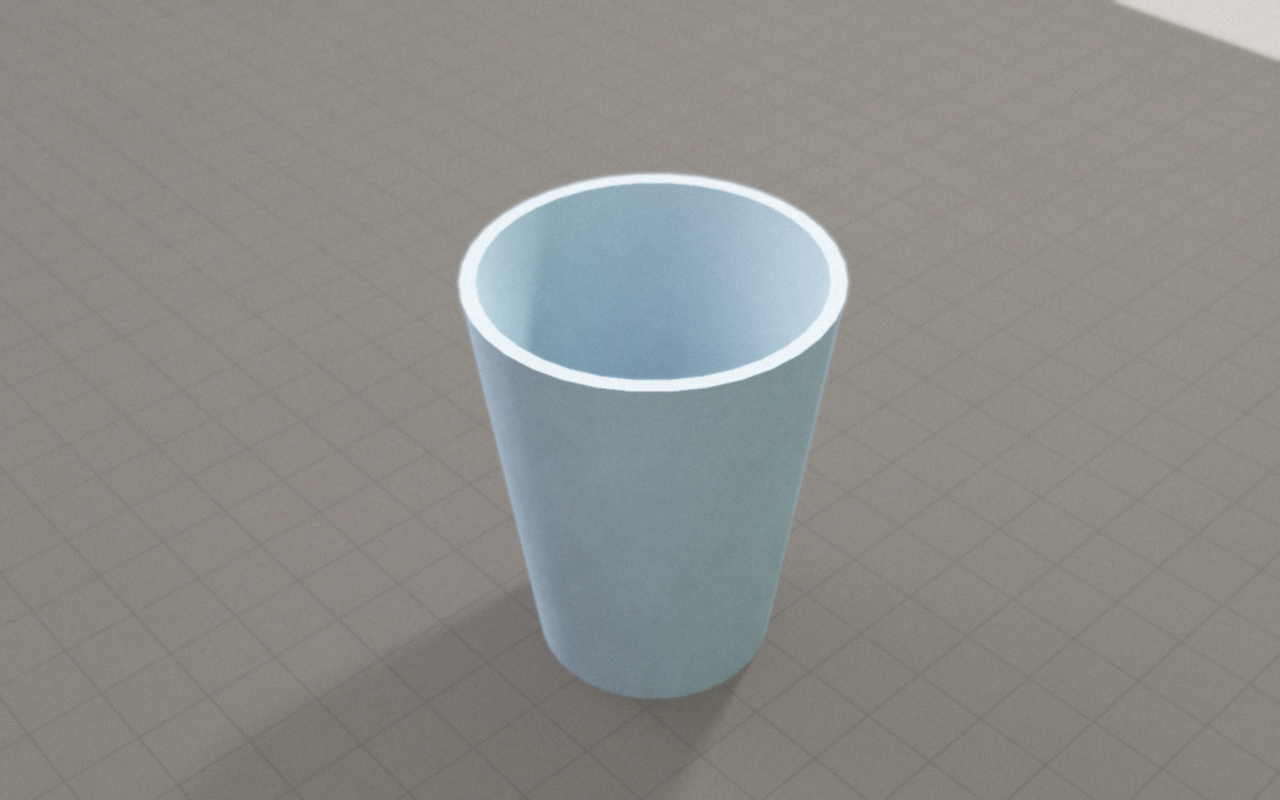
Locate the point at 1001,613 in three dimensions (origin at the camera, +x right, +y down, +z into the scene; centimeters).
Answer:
(8.2, 4.8, 35.3)

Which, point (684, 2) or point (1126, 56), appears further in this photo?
point (684, 2)

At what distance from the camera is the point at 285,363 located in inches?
16.90

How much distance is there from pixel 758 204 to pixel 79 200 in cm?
27.3

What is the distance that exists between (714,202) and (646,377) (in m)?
0.046

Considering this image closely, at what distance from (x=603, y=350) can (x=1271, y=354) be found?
20.1cm

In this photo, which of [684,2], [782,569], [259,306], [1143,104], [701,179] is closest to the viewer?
[701,179]

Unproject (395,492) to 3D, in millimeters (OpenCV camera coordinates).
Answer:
(-61, 23, 387)

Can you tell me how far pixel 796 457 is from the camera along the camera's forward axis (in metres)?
0.302

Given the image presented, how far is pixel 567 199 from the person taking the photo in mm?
321

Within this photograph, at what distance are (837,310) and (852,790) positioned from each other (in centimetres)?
9.9

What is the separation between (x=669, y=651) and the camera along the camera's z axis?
322 millimetres

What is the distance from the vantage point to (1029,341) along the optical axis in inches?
17.09

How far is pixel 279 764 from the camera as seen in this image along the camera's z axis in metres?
0.321

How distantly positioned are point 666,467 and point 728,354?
6.3 centimetres

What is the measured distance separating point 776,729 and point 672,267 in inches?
3.93

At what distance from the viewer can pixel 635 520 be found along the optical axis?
29.3 cm

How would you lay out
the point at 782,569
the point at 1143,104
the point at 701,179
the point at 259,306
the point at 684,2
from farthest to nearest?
1. the point at 684,2
2. the point at 1143,104
3. the point at 259,306
4. the point at 782,569
5. the point at 701,179

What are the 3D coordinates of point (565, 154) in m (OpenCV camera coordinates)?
(-0.025, -0.081, 0.519)

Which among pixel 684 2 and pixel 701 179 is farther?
pixel 684 2

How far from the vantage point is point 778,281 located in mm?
321

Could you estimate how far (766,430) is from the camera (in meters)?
0.285

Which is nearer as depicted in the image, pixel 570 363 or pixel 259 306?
pixel 570 363
